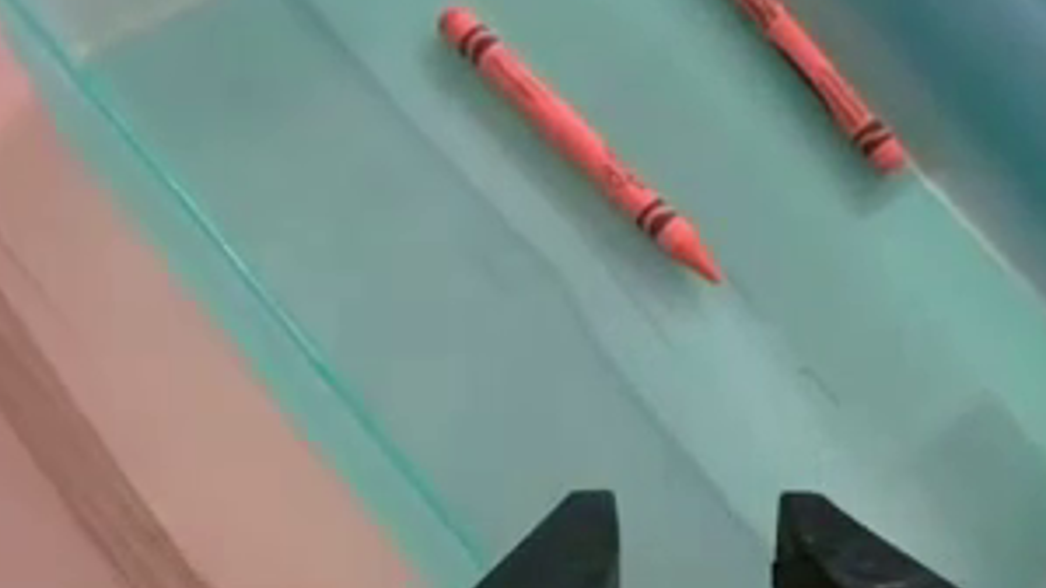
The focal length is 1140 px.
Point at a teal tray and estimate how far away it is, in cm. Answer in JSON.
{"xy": [1040, 341], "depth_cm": 29.2}
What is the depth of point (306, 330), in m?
0.24
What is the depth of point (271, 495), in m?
0.23
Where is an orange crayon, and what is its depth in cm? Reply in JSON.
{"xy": [526, 92], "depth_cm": 27.1}
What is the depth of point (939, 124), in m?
0.30
